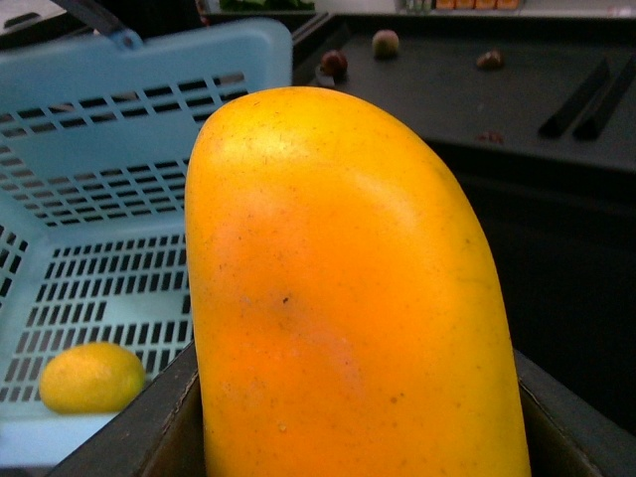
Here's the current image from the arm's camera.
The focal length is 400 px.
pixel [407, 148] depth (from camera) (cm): 7
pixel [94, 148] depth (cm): 37
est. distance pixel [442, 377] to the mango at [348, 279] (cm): 2
